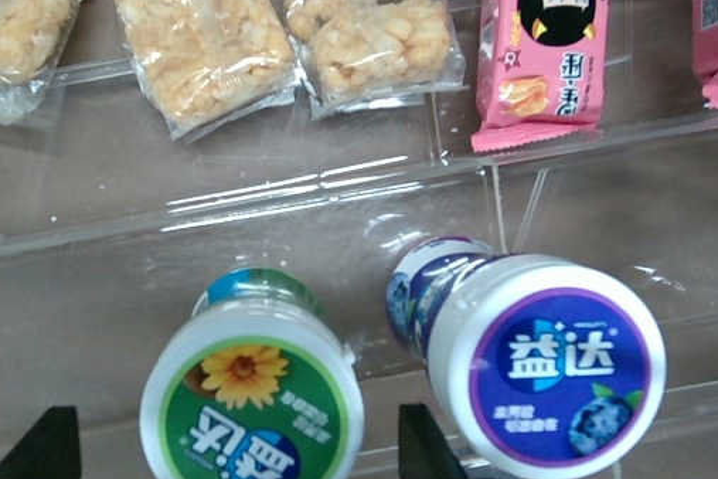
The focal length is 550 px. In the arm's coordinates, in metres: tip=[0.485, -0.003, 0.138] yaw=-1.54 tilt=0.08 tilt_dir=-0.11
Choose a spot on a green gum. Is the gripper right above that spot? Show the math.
Green gum: pixel (251, 414)
Where the gripper would land: (243, 410)
Offset right in the picture ≈ 0.003 m
Offset up in the picture ≈ 0.009 m
Picture right, in the arm's axes = (cos(yaw), sin(yaw)) = (cos(-1.54), sin(-1.54)) = (0.031, -1.000)
Picture up, in the arm's axes = (-sin(yaw), cos(yaw)) = (1.000, 0.031)
Move = offset right × picture right + offset up × picture up = 0.003 × (0.031, -1.000) + 0.009 × (1.000, 0.031) = (0.009, -0.003) m
New position = tip + move = (0.485, -0.003) + (0.009, -0.003) = (0.494, -0.006) m
Distance to move = √(0.009² + (-0.003)²) = 0.009 m
Lined up (within 0.02 m)? 0.009 < 0.02, so yes
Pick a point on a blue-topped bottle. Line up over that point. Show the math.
Blue-topped bottle: pixel (545, 364)
Where the gripper would land: (243, 410)
Offset right in the picture ≈ 0.075 m
Offset up in the picture ≈ 0.019 m
Picture right, in the arm's axes = (cos(yaw), sin(yaw)) = (cos(-1.54), sin(-1.54)) = (0.031, -1.000)
Picture up, in the arm's axes = (-sin(yaw), cos(yaw)) = (1.000, 0.031)
Move = offset right × picture right + offset up × picture up = 0.075 × (0.031, -1.000) + 0.019 × (1.000, 0.031) = (0.021, -0.074) m
New position = tip + move = (0.485, -0.003) + (0.021, -0.074) = (0.506, -0.077) m
Distance to move = √(0.021² + (-0.074)²) = 0.077 m
Already lined up (within 0.02 m)? 0.077 ≥ 0.02, so no
